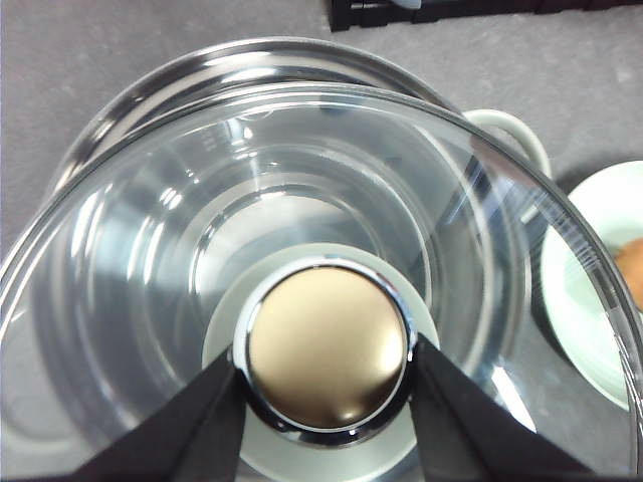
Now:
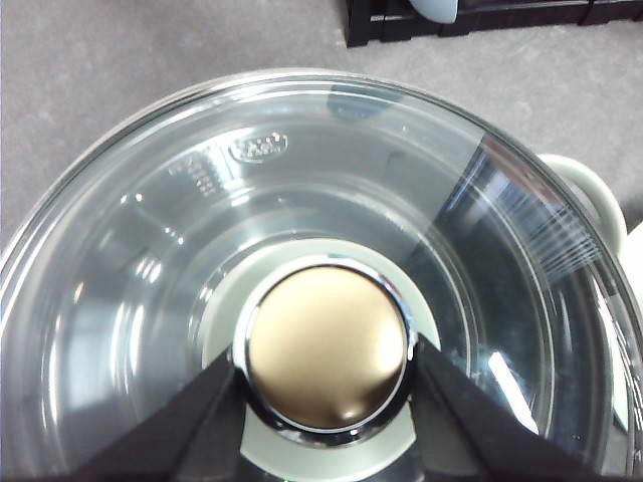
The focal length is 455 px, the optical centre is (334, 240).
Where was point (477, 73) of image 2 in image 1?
[446, 55]
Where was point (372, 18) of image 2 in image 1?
[352, 6]
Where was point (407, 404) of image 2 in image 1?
moved
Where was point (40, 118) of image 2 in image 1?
[63, 91]
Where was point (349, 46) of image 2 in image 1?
[333, 31]
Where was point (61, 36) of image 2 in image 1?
[81, 21]
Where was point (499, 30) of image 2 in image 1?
[465, 18]
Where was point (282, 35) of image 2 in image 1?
[275, 21]
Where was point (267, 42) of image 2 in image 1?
[261, 27]
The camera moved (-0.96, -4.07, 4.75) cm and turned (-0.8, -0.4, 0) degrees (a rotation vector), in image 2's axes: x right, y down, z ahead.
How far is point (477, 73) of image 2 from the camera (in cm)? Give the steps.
Same point in image 1: (446, 55)
Lens distortion: small
Without the rotation = (446, 55) rotated by (0.8, 0.4, 0) degrees = (450, 47)
Shift in x = 450 - 477 = -27 px
Pixels from centre = 450 - 334 = 116 px
Depth = (focal length × move right - pixels from centre × move ahead) / shift = (455 × (-0.96) - 116 × 4.75) / (-27) = (-436.8 - 551) / (-27) = -987.8 / (-27) = 36.6 cm
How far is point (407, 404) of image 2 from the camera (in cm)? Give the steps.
Same point in image 1: it moved, so can't triangulate
Depth by eye ≈ 11.4 cm
